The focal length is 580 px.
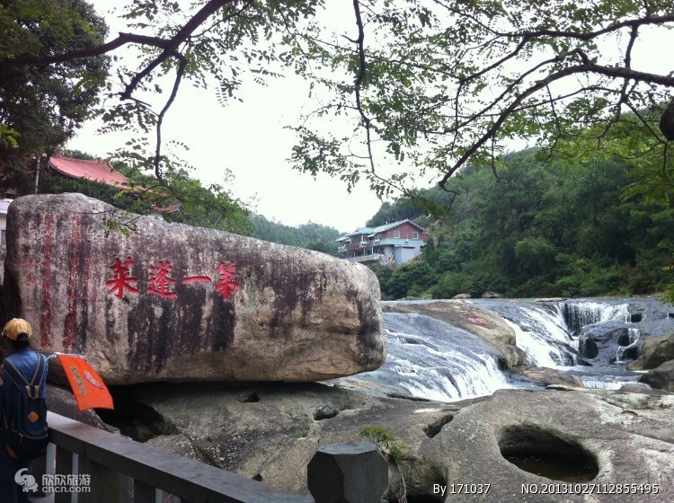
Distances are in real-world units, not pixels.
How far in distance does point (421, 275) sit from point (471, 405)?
29381 millimetres

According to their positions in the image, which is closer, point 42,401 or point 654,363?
point 42,401

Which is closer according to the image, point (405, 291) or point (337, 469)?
point (337, 469)

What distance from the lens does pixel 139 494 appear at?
2.30 meters

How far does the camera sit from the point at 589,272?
2538 centimetres

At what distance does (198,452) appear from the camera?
18.9ft

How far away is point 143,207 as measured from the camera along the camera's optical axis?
12.5 feet

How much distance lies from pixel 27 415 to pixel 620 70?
3.77 metres

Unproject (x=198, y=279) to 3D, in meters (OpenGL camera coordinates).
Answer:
(-1.49, -0.30, -6.21)

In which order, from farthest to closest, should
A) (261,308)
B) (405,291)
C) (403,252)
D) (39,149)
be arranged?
(403,252), (405,291), (39,149), (261,308)

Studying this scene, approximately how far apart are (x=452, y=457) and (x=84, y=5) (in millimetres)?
13161

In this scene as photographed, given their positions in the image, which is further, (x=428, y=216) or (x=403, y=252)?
(x=403, y=252)

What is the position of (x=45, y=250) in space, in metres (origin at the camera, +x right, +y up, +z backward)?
(-2.80, 0.01, -5.54)

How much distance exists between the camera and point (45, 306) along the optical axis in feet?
18.0

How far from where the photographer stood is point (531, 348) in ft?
46.9

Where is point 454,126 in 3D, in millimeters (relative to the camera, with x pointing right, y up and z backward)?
(900, 962, -4422)

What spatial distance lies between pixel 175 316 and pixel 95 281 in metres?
0.87

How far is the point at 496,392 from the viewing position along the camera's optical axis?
6.38 metres

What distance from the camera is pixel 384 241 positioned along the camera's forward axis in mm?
41469

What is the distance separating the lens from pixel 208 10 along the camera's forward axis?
367cm

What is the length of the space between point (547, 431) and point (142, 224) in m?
4.58

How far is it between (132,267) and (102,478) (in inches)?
139

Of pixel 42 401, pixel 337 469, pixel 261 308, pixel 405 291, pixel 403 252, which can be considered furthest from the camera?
pixel 403 252
